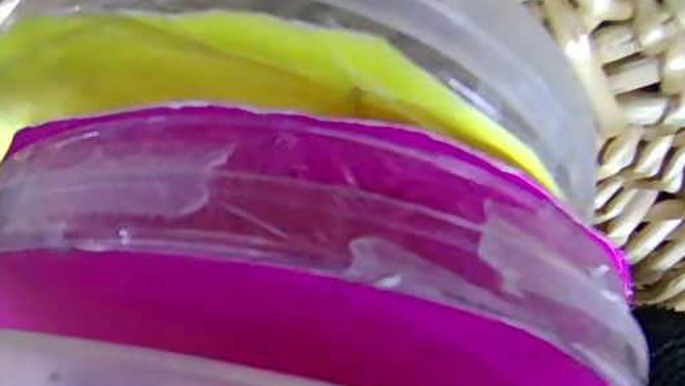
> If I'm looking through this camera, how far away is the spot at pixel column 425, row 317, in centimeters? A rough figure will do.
About 7 cm from the camera.
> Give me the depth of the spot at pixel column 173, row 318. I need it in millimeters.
That's 70 mm.
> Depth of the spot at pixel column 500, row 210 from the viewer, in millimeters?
Close to 80 mm.
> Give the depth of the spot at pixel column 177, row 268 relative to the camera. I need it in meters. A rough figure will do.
Roughly 0.07 m.
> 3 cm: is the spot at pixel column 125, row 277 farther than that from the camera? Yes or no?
yes
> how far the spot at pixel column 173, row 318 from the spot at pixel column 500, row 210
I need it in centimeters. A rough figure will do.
About 4 cm.
